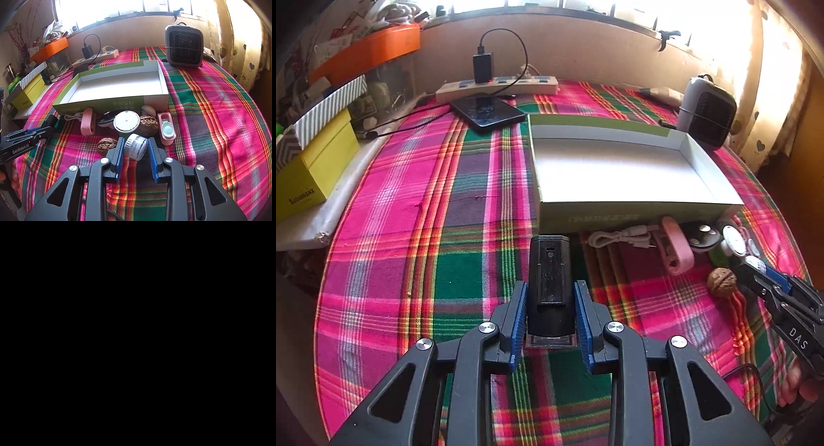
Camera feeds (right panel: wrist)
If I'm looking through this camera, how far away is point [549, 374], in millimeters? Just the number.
108

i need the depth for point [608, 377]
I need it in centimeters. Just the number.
10.8

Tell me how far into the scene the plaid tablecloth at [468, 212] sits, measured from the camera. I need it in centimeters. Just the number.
17.2

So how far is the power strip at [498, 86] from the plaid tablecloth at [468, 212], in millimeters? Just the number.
314

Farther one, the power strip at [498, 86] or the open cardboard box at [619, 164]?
power strip

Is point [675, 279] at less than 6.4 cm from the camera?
No.

